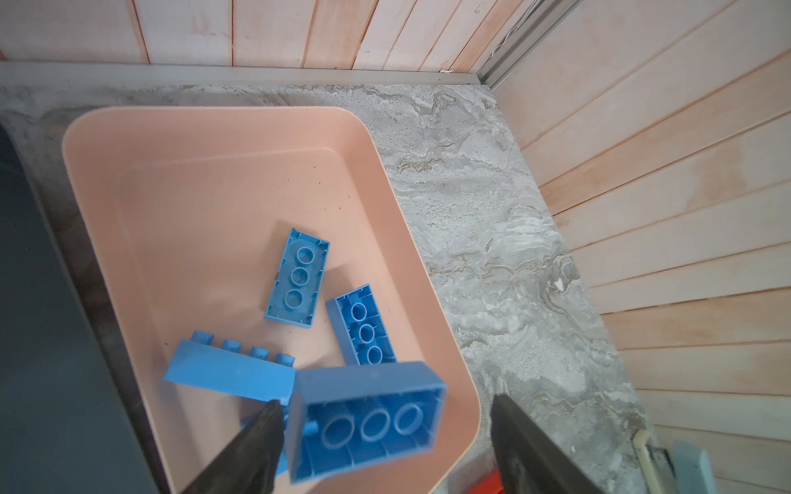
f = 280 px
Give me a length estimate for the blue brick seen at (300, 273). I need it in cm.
6.4
